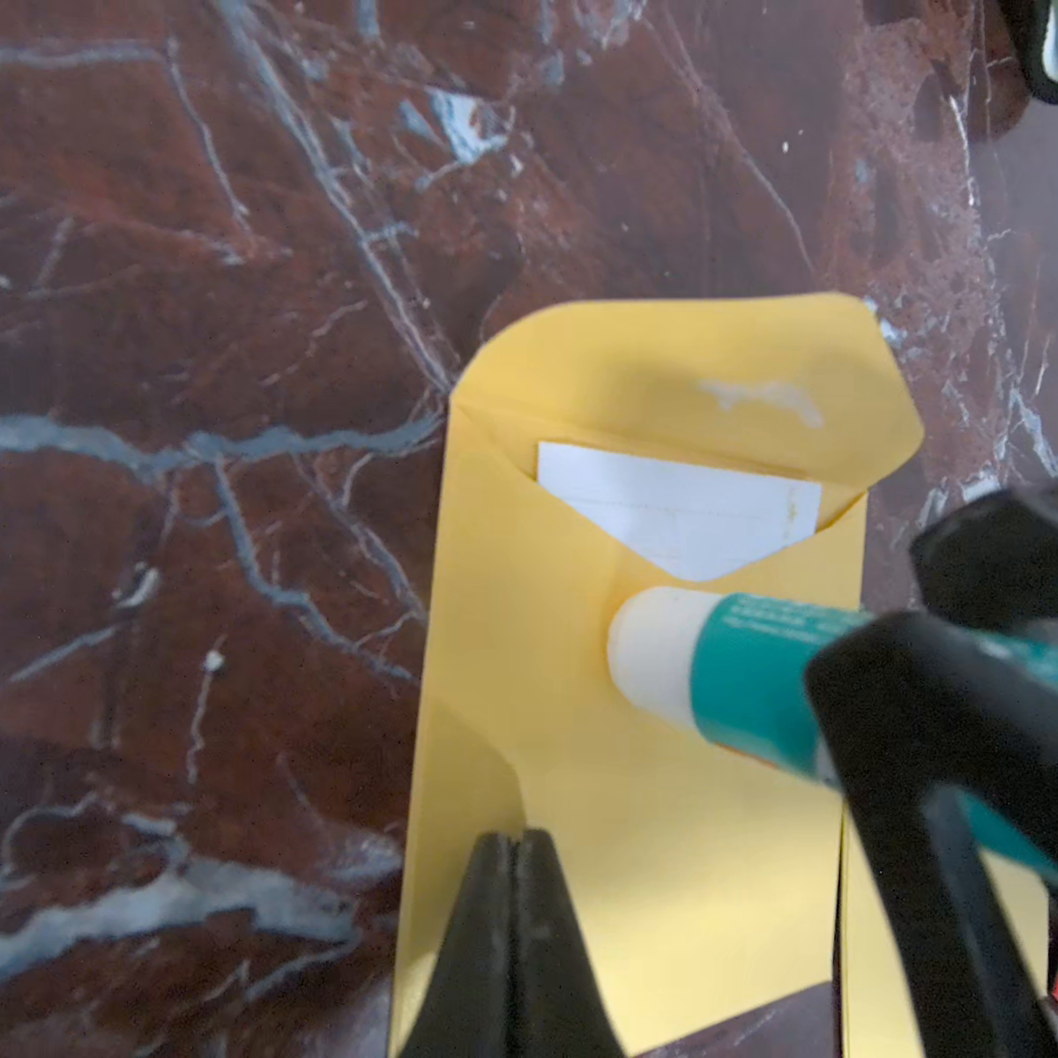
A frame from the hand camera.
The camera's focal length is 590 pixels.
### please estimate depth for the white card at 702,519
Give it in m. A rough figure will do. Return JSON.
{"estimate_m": 0.12}

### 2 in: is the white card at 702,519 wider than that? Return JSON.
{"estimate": false}

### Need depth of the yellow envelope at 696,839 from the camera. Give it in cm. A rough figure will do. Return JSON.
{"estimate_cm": 12}

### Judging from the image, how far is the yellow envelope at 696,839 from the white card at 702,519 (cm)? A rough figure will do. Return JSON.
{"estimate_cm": 6}

